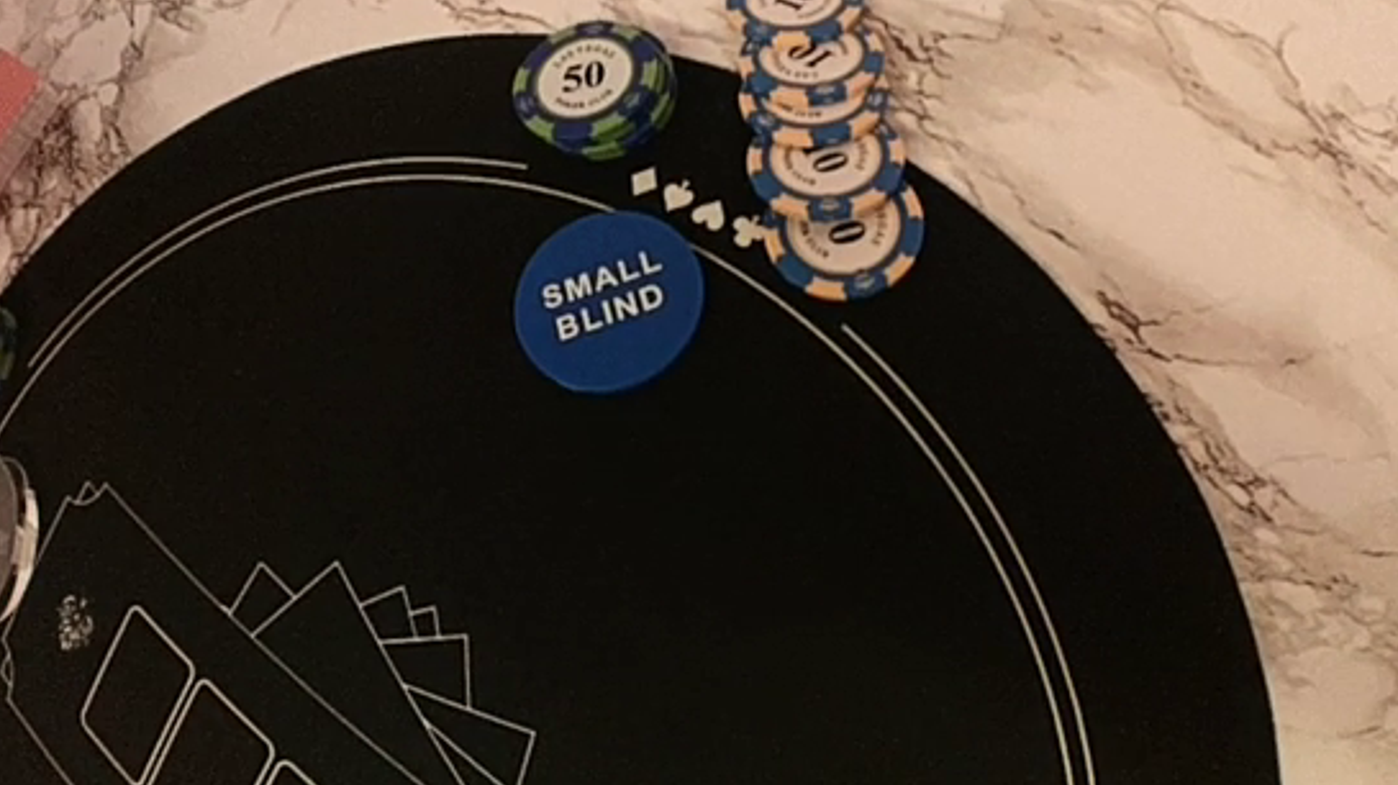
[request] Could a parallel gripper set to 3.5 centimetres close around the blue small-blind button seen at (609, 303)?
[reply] No.
